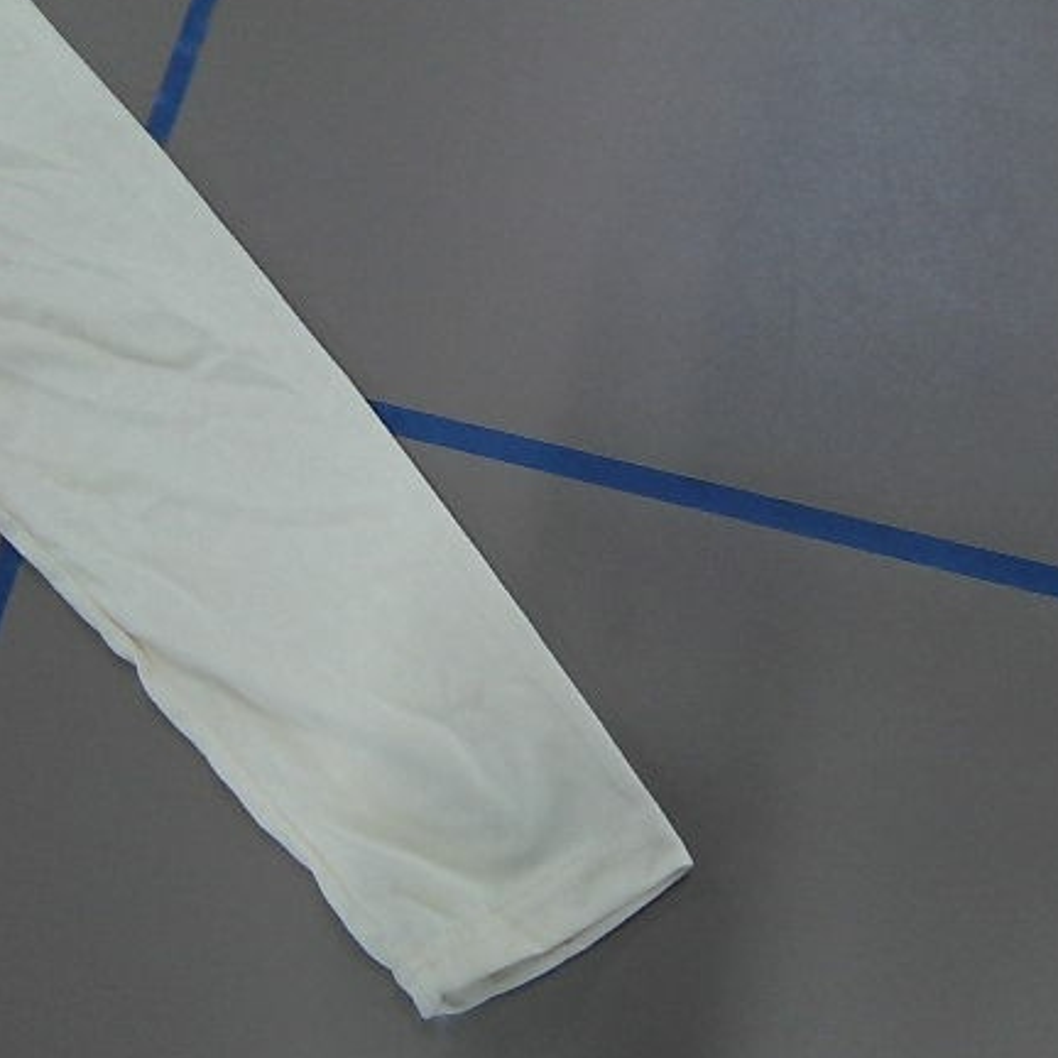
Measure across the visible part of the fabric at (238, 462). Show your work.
Physical span ≈ 12.0 cm
Opposite edges: (69, 601), (344, 377)
Apparent span = sqrt((344 - 69)^2 + (601 - 377)^2) = 355 px
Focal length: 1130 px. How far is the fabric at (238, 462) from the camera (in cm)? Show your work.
Depth = focal length * physical span / apparent span = 1130 * 12.0 / 355 = 38.2 cm
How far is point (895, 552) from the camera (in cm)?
36.9
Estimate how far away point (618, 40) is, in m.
0.40
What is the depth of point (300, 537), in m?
0.38
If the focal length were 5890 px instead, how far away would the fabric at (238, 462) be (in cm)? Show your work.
Depth = focal length * physical span / apparent span = 5890 * 12.0 / 355 = 199.1 cm
